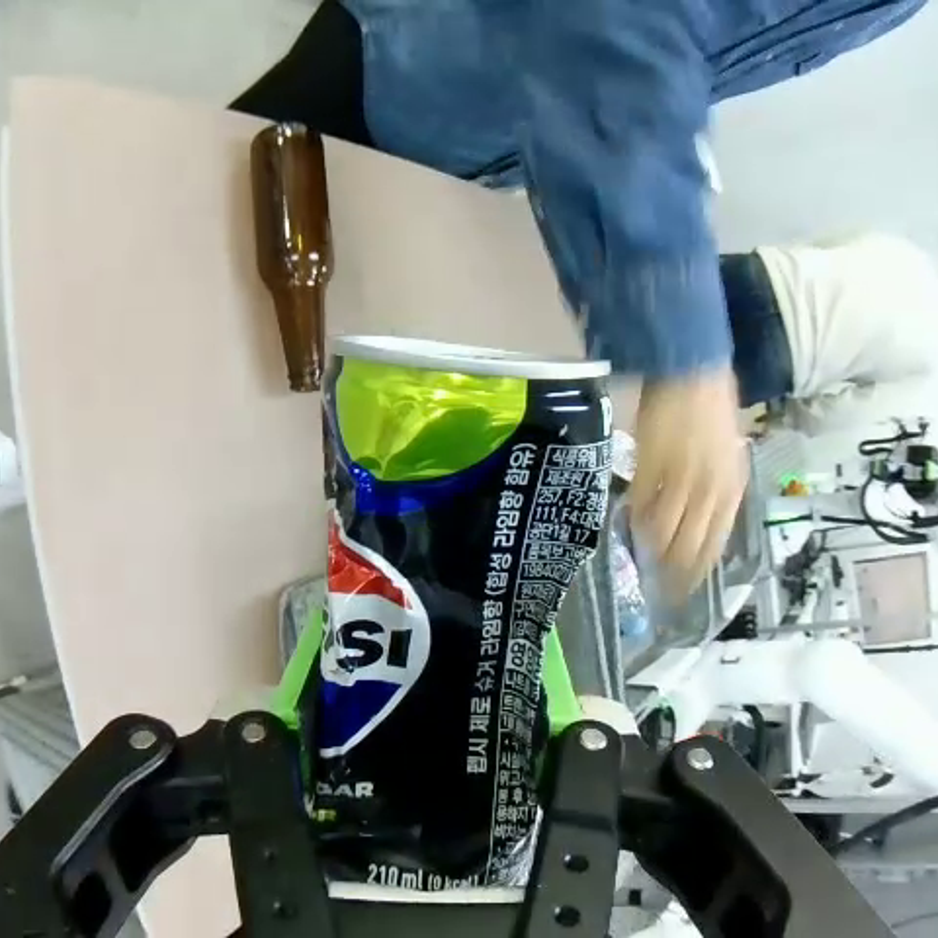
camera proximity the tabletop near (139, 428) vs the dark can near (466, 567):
The dark can.
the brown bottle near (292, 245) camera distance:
0.482 meters.
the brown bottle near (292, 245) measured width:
0.055 meters.
